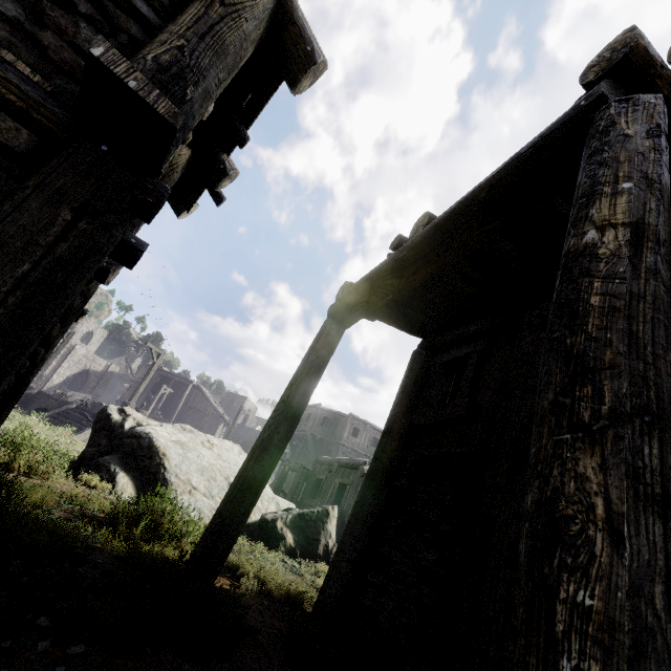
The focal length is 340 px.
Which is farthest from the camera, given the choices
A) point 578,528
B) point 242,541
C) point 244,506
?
point 242,541

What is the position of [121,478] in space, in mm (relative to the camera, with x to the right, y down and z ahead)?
(-5113, 3412, 8000)

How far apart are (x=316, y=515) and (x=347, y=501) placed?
4657mm

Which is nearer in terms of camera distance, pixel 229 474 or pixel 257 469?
pixel 257 469

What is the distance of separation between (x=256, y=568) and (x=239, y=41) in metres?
6.85

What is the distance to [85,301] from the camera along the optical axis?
428 cm

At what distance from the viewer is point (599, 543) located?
93 centimetres

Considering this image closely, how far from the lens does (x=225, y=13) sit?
118 inches

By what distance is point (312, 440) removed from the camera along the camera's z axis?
33.8 m

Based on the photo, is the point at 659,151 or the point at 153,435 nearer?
the point at 659,151

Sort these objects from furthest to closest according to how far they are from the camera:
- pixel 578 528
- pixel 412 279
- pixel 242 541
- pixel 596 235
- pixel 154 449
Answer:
1. pixel 154 449
2. pixel 242 541
3. pixel 412 279
4. pixel 596 235
5. pixel 578 528

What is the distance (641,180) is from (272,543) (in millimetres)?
9557

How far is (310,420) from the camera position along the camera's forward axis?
106 feet

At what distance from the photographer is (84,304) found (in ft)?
14.1

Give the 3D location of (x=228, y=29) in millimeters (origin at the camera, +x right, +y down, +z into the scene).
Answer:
(-957, -2720, 2986)

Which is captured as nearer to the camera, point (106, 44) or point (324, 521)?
point (106, 44)

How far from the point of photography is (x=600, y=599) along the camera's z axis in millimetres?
863

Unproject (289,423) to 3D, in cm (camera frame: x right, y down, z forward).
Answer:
(-71, 136, 521)

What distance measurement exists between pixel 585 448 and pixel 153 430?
1050 centimetres

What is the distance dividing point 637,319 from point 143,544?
565 centimetres

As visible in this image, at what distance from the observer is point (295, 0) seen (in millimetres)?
3697

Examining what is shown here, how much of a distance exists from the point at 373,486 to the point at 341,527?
8.68m

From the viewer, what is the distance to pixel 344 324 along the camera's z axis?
590 centimetres
